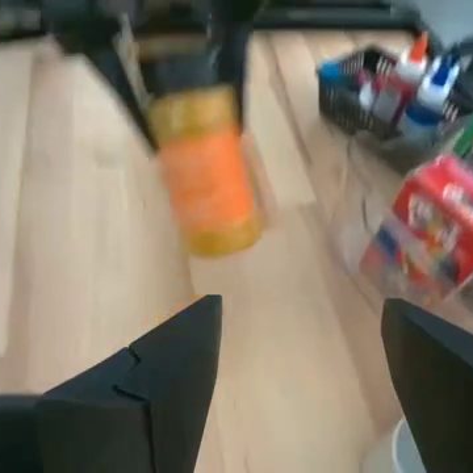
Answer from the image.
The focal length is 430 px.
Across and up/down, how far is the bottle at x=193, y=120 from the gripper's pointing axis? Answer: 5.0 centimeters left; 3.6 centimeters up.
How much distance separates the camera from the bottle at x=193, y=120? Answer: Approx. 21.6 centimeters.
